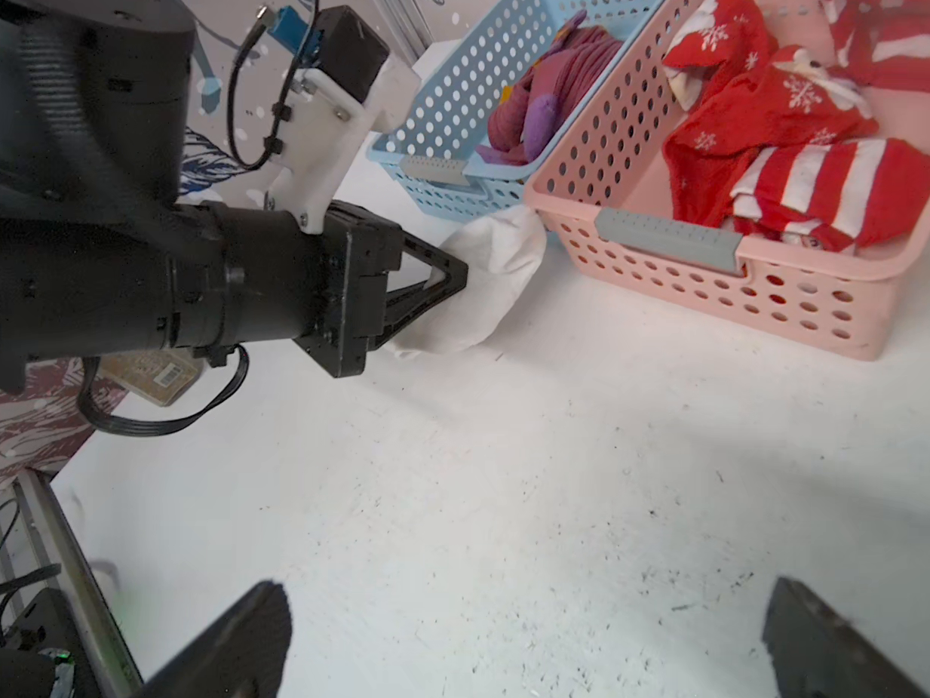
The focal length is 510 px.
how much further forward from the jaw tips to the pink basket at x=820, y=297
Measure in cm. No need to be exact.
Answer: 15 centimeters
The pink basket sits on which side of the fingers, left or right?
Answer: right
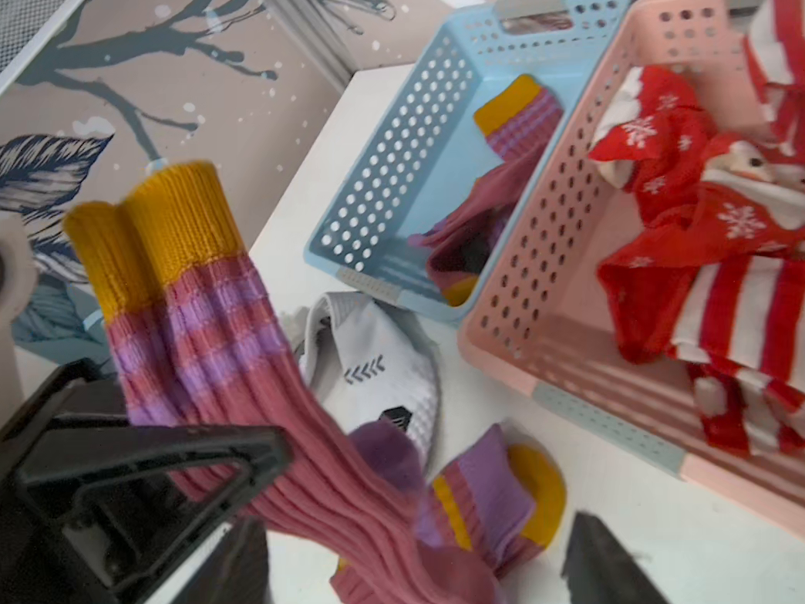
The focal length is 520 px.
how much further forward from the jaw tips to the white sock at x=386, y=370
Measure in cm. No need to be exact.
Answer: 29 centimeters
The white sock at x=386, y=370 sits on which side of the fingers, left or right?
Answer: left
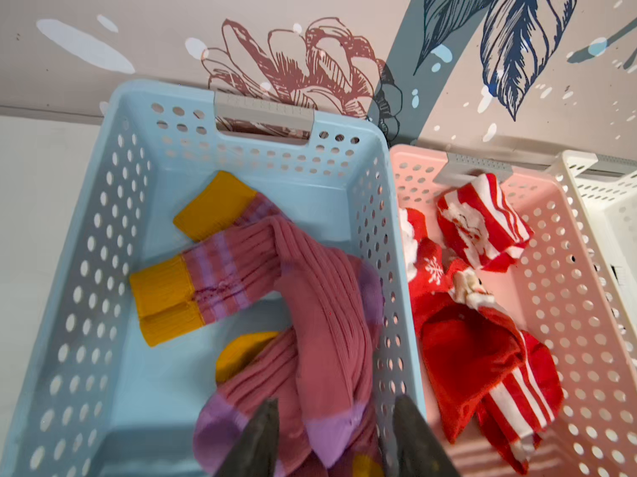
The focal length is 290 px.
how much further forward from the jaw tips to the pink basket at x=597, y=461
Measure in cm. No need to be exact.
Answer: 8 centimeters
The pink basket at x=597, y=461 sits on which side of the fingers, left or right?
Answer: right
